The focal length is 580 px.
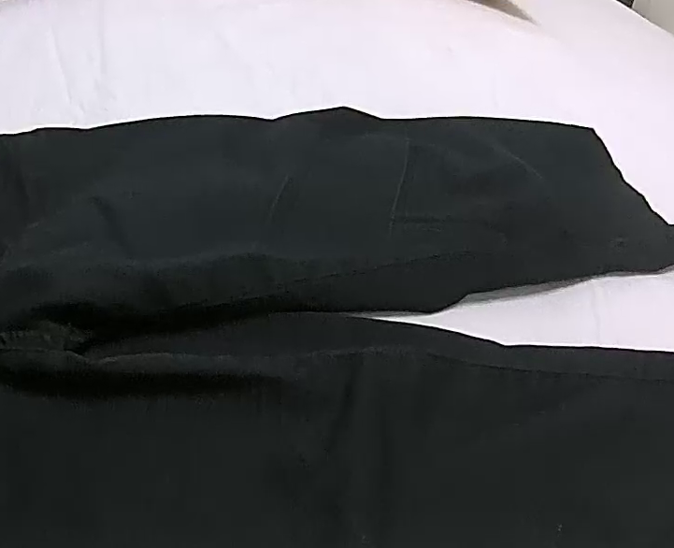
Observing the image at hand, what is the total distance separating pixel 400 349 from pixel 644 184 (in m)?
0.38

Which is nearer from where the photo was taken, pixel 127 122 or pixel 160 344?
pixel 160 344

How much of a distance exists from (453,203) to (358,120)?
11.2cm

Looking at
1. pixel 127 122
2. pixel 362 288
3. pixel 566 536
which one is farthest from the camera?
pixel 127 122

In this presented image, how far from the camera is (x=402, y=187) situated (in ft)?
1.24

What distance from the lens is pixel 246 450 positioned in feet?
0.73

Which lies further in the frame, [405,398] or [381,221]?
[381,221]

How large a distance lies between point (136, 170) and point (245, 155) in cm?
7.2

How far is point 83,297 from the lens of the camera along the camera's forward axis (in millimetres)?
252

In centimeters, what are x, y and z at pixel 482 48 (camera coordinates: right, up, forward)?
(19.3, 28.3, 66.6)

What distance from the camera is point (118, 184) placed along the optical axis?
1.113 feet

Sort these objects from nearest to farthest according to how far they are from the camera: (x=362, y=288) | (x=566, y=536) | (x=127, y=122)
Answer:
1. (x=566, y=536)
2. (x=362, y=288)
3. (x=127, y=122)

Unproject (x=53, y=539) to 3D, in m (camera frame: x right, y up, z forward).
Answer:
(-0.103, -0.097, 0.177)

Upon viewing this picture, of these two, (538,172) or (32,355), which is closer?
(32,355)

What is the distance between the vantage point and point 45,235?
29.1 centimetres

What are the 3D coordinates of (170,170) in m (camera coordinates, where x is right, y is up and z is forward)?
(-0.103, 0.068, 0.355)

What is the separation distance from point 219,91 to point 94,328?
0.911 ft

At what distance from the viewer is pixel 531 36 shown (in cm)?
77.2

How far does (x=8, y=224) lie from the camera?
0.30 m

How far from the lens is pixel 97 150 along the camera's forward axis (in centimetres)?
36.8

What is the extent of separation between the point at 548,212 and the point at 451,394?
195mm

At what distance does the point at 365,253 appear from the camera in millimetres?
317

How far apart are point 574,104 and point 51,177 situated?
0.55 m
